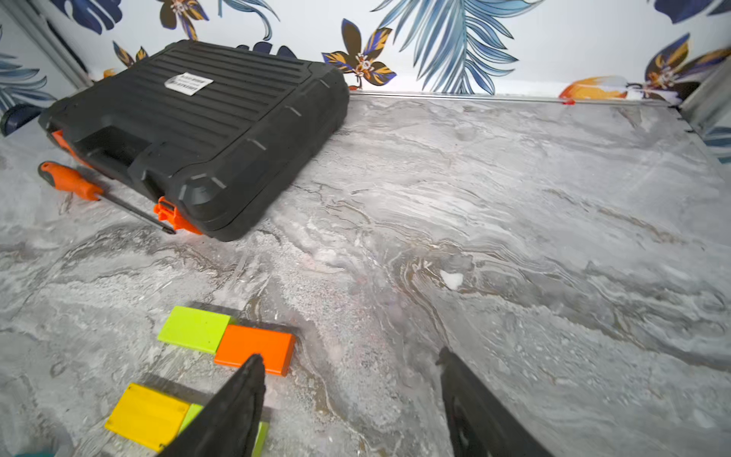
What's the depth of the surface at <546, 64> in this frame?
407 millimeters

How far from the camera would you say the surface at <69, 380> is?
225 millimeters

Can you tell me whether the surface at <387, 376> or the surface at <519, 56> is closer to the camera?
The surface at <387, 376>

I'd like the distance from the camera to the surface at <530, 121>.
385 millimeters

How far is the surface at <194, 144> located from the surface at <387, 376>?
294 millimeters

Can you tell how far the surface at <558, 238> is from the camera?
264 millimeters

